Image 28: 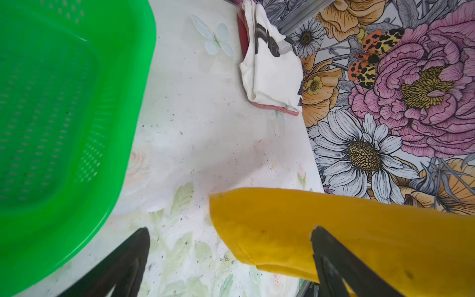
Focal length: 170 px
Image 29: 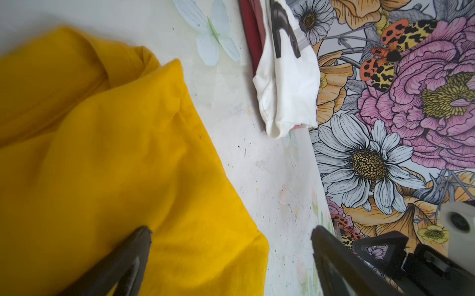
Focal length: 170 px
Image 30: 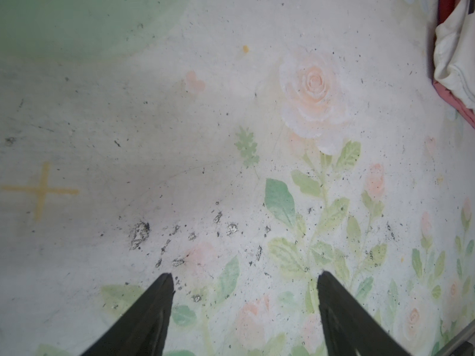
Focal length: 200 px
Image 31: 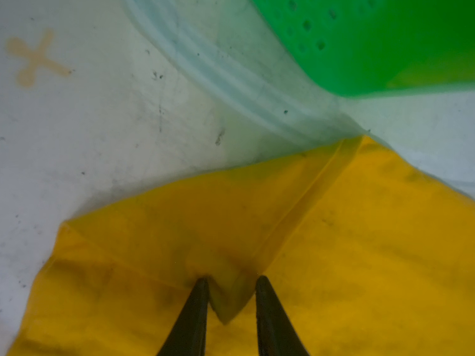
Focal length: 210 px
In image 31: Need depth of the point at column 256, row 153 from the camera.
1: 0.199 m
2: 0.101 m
2
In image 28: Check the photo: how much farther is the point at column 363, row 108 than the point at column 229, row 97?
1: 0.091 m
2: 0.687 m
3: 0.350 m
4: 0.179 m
4
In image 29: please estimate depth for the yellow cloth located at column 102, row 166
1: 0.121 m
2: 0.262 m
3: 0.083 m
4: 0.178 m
3
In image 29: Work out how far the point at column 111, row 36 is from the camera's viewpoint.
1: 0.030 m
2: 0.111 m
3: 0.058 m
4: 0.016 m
2
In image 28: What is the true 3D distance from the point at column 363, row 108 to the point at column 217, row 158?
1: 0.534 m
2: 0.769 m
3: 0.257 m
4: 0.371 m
1
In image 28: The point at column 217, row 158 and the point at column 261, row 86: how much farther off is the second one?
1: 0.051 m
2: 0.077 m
2
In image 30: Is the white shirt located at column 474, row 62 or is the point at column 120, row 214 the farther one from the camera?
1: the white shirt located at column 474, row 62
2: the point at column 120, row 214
1
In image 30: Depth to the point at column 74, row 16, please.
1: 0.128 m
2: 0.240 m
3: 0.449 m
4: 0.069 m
1
